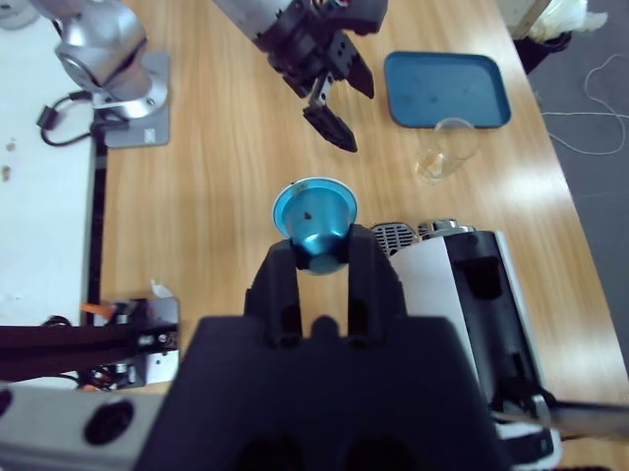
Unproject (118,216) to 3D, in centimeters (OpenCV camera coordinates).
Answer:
(-31.4, -5.1, 44.7)

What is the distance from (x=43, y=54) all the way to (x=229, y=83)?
1.140ft

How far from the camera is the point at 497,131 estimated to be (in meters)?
0.549

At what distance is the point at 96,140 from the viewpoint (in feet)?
1.557

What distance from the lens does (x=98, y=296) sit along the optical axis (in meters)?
0.418

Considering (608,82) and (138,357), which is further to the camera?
(608,82)

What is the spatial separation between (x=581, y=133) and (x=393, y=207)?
171.6 cm

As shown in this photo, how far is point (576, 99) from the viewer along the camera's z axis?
157.6cm

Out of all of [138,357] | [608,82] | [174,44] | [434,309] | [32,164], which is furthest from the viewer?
[608,82]

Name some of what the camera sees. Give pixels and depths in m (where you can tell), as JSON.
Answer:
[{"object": "glass", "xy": [444, 151]}, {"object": "white coffee machine", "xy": [482, 295], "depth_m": 0.245}, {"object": "blue coffee capsule", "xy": [314, 219]}]

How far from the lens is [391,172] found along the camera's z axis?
508 mm

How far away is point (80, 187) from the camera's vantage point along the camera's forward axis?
45.3 centimetres

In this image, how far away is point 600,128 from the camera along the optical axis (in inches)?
60.88

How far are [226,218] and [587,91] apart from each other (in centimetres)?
217.4

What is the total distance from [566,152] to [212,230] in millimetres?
1823

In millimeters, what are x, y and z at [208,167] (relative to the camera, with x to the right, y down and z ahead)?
(-187, -136, 480)

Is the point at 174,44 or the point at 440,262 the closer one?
the point at 440,262

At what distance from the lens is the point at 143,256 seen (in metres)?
0.436
